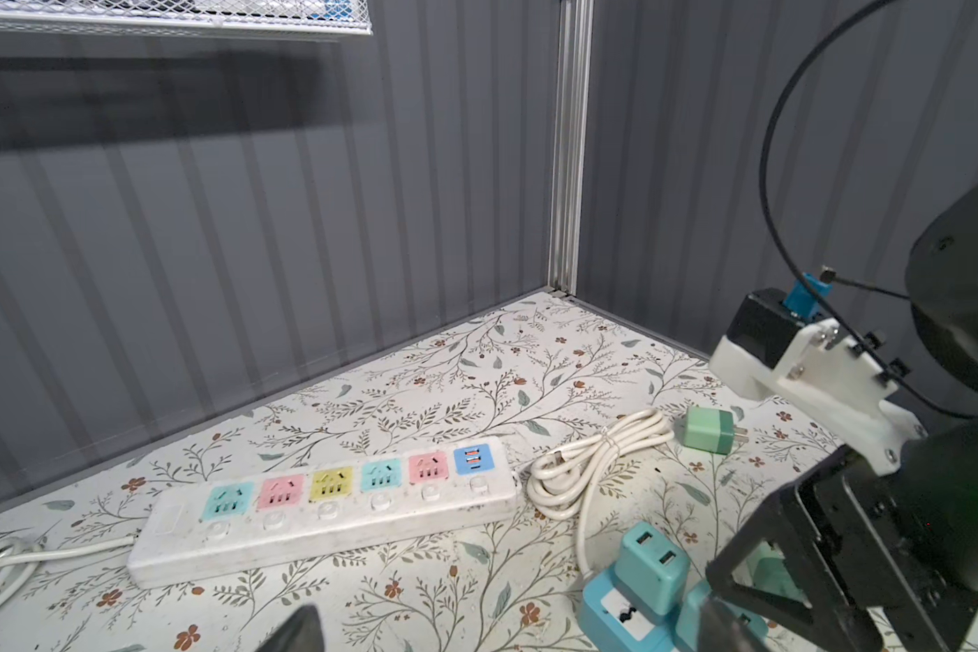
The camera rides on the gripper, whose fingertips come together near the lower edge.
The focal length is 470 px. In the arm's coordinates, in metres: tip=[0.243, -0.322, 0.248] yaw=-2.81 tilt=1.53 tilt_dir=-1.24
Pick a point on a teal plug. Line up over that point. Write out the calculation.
Teal plug: at (655, 563)
Going straight down, the gripper lands: below the image
Offset right in the image: about 0.091 m
Offset up in the image: about 0.140 m
Image right, in the arm's axes = (cos(yaw), sin(yaw)) = (cos(-2.81), sin(-2.81)) = (-0.946, -0.326)
Image up, in the arm's axes = (-sin(yaw), cos(yaw)) = (0.326, -0.946)
Move = offset right * image right + offset up * image up = 0.091 * (-0.946, -0.326) + 0.140 * (0.326, -0.946) = (-0.040, -0.162) m
Target = tip + move = (0.243, -0.322) + (-0.040, -0.162) = (0.203, -0.484) m
Length of the move = sqrt((-0.040)^2 + (-0.162)^2) = 0.167 m
Lined up already (within 0.02 m)? 0.167 >= 0.02, so no
